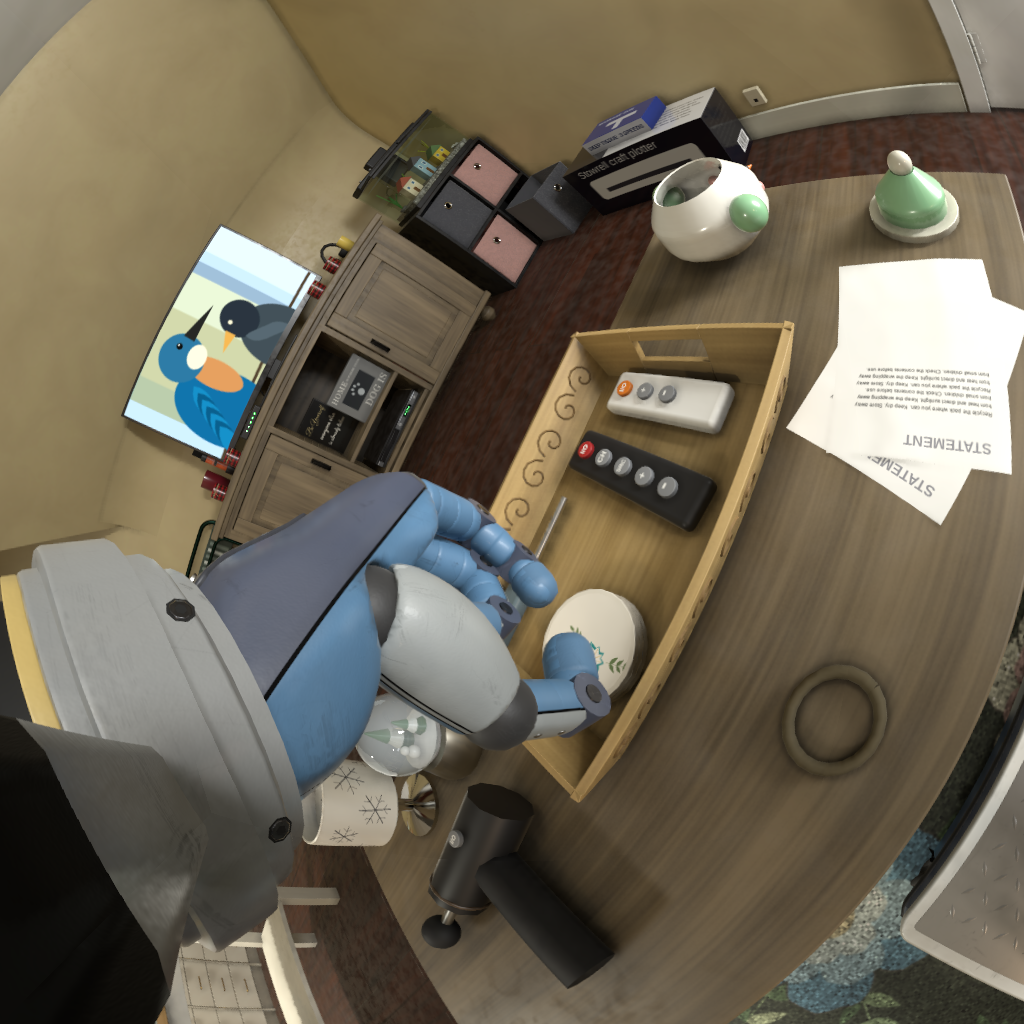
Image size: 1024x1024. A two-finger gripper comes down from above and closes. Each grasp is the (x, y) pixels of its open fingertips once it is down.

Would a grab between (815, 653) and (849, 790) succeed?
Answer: Yes

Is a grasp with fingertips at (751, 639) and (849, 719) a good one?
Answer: No

